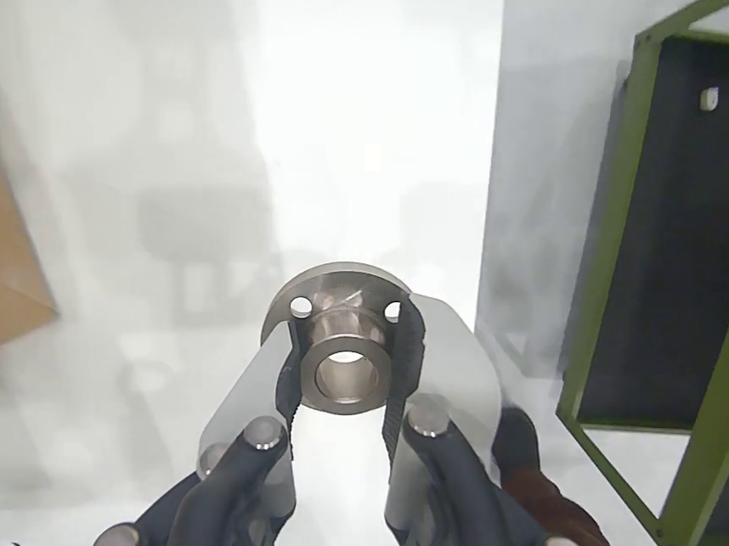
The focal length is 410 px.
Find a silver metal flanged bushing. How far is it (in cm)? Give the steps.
Pixel: (344, 308)
Edge pixels: (316, 408), (344, 262)
Span in the image = √((344 - 316)² + (408 - 262)²) = 149 px
Real span ≈ 5.1 cm
Depth = focal length · real span / span in the image = 410 · 5.1 / 149 = 14.0 cm
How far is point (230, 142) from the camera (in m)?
0.212
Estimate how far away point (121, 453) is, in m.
0.290
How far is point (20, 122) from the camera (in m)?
0.215
